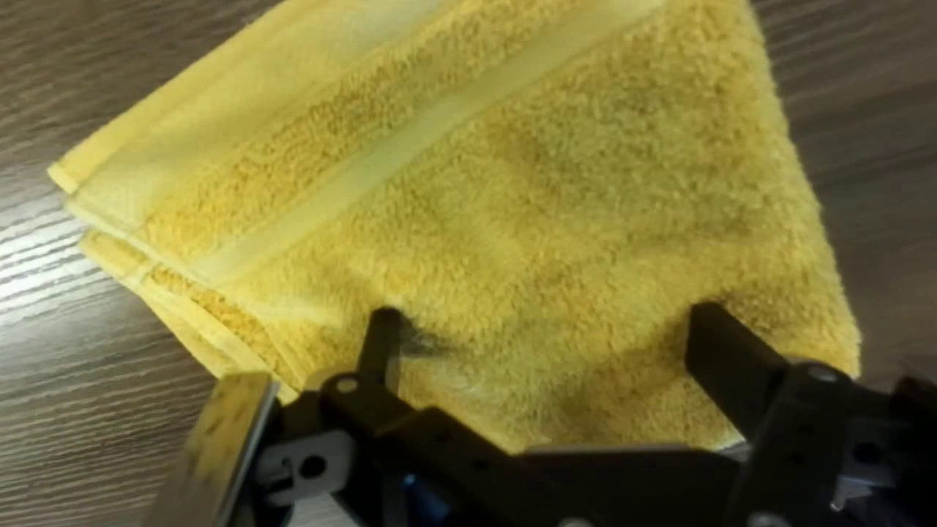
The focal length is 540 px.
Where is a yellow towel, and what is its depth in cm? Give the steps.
Position in the image: (506, 189)
Opposite edges: (87, 225), (822, 225)
Apparent size = 822 - 87 = 735 px
Actual size ~ 20.3 cm
Distance = focal length * actual size / apparent size = 540 * 20.3 / 735 = 14.9 cm
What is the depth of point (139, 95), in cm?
14.4
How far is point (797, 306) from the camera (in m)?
0.156
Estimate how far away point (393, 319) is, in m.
0.153
